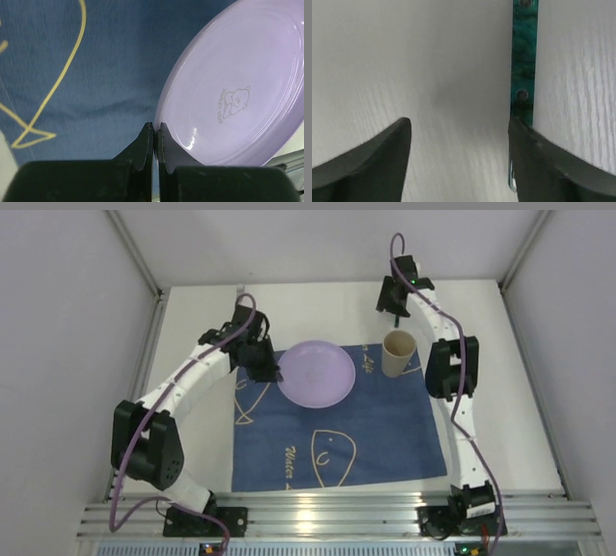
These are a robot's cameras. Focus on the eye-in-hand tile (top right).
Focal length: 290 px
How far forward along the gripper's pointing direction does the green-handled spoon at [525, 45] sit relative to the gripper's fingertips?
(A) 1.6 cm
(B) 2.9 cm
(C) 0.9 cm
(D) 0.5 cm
(B)
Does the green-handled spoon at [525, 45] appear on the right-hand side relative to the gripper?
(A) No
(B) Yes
(B)
